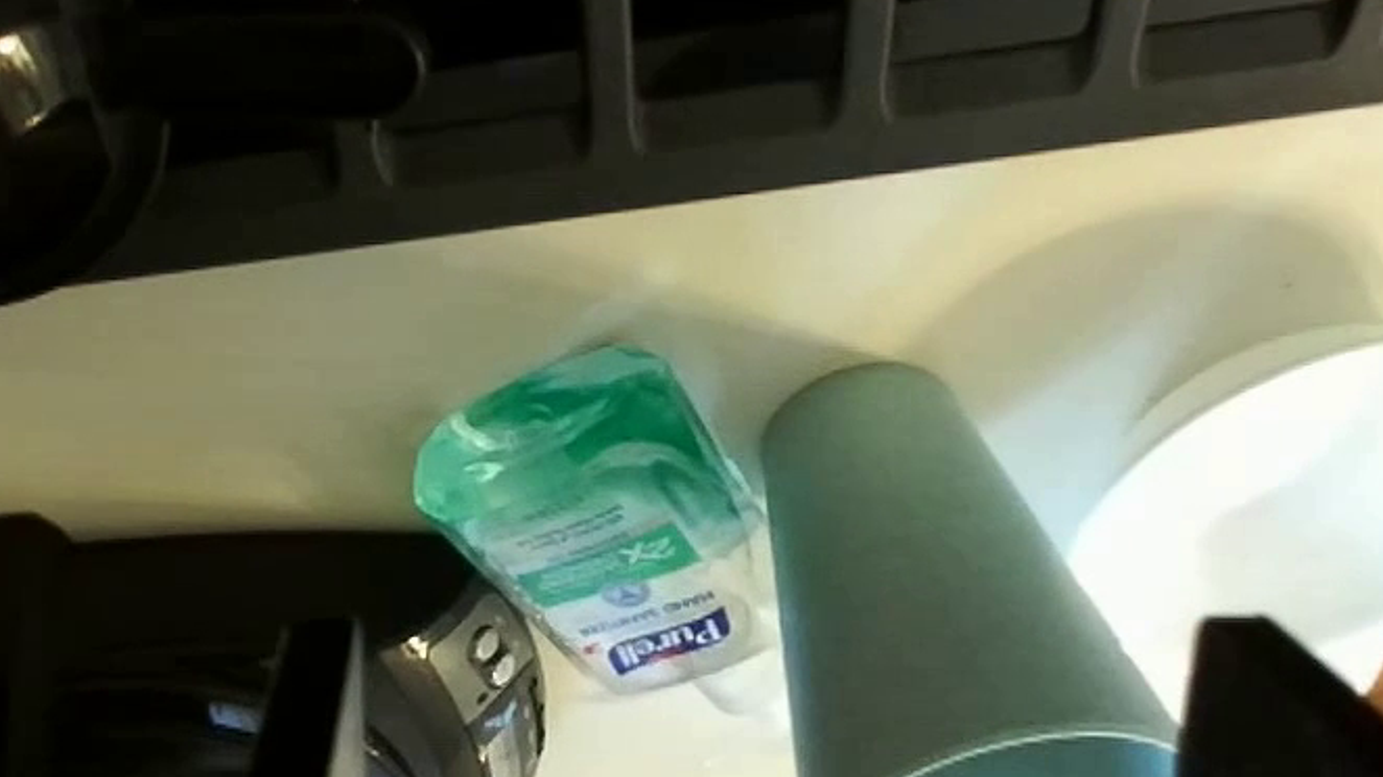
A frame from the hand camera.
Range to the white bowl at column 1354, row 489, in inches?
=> From the lens, the white bowl at column 1354, row 489 is about 17.5 inches away.
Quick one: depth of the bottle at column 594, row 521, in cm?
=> The estimated depth of the bottle at column 594, row 521 from the camera is 38.3 centimeters.
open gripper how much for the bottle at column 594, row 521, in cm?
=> The estimated width of the bottle at column 594, row 521 is 6.7 centimeters.
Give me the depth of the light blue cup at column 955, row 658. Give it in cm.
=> The light blue cup at column 955, row 658 lies at roughly 32.5 centimeters from the camera.
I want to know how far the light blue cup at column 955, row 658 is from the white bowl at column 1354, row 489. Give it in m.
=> The vector from the light blue cup at column 955, row 658 to the white bowl at column 1354, row 489 has a length of 0.196 meters.
